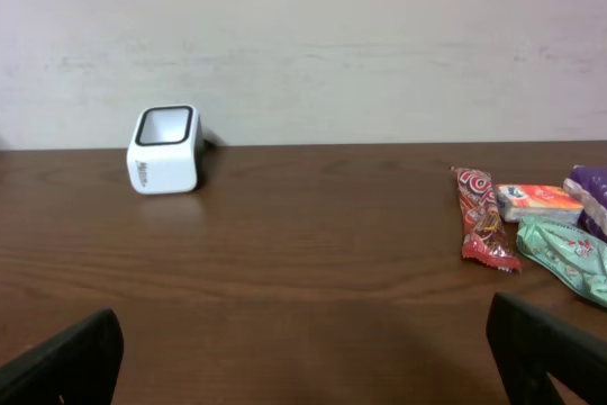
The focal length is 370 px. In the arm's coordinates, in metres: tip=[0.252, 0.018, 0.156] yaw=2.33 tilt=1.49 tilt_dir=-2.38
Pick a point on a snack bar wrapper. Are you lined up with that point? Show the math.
Snack bar wrapper: at (598, 273)
Spot straight below the gripper: below the picture
Error right in the picture ≈ 0.241 m
Error up in the picture ≈ 0.162 m
Picture right, in the arm's axes = (cos(yaw), sin(yaw)) = (cos(2.33), sin(2.33)) = (-0.688, 0.725)
Picture up, in the arm's axes = (-sin(yaw), cos(yaw)) = (-0.725, -0.688)
Move = error right * picture right + error up * picture up = 0.241 * (-0.688, 0.725) + 0.162 * (-0.725, -0.688) = (-0.283, 0.063) m
Goal = tip + move = (0.252, 0.018) + (-0.283, 0.063) = (-0.031, 0.081) m
Distance to move = sqrt((-0.283)^2 + 0.063^2) = 0.290 m
Lined up (within 0.02 m)? 0.290 >= 0.02, so no
